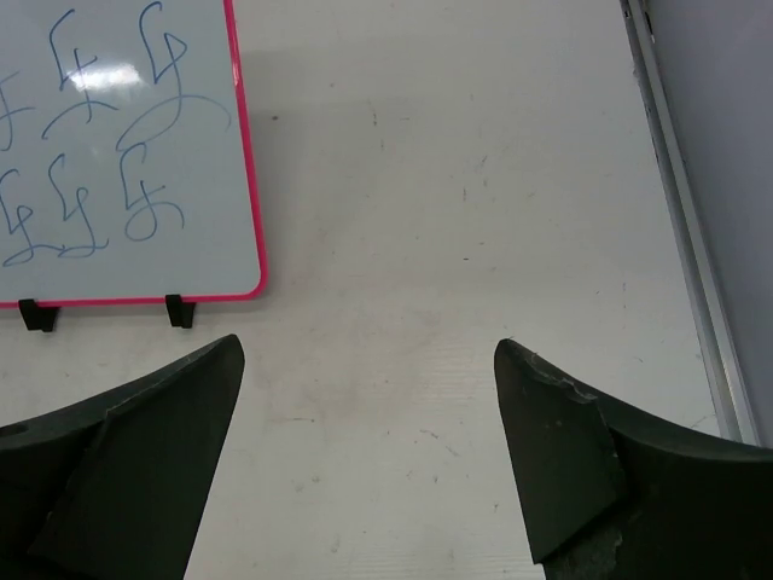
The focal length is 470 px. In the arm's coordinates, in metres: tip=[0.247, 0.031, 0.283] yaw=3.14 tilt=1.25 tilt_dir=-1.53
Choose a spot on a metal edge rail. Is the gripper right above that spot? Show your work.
Metal edge rail: at (689, 242)
Where the gripper would land: (418, 427)
Error right in the picture ≈ 0.254 m
Error up in the picture ≈ 0.165 m
Picture right, in the arm's axes = (cos(yaw), sin(yaw)) = (cos(3.14), sin(3.14)) = (-1.000, 0.002)
Picture up, in the arm's axes = (-sin(yaw), cos(yaw)) = (-0.002, -1.000)
Move = error right · picture right + error up · picture up = 0.254 · (-1.000, 0.002) + 0.165 · (-0.002, -1.000) = (-0.254, -0.164) m
Target = tip + move = (0.247, 0.031) + (-0.254, -0.164) = (-0.007, -0.133) m
Distance to move = √((-0.254)² + (-0.164)²) = 0.302 m
Lined up (within 0.02 m)? 0.302 ≥ 0.02, so no
